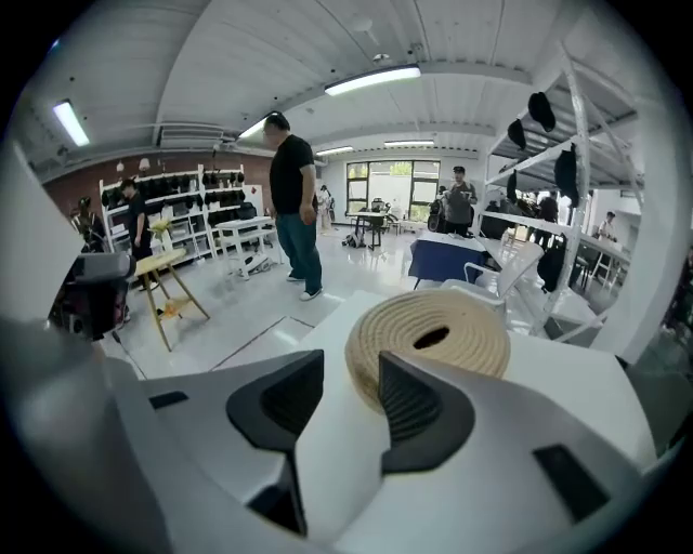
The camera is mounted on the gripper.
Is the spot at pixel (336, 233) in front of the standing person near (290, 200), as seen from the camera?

no

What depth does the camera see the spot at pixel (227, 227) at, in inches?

70.3 inches

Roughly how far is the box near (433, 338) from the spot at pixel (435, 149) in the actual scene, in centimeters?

604.4 centimeters

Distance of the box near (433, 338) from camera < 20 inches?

yes

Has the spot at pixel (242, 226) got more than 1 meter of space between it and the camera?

yes

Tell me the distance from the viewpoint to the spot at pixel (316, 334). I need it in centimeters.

29.4 centimeters

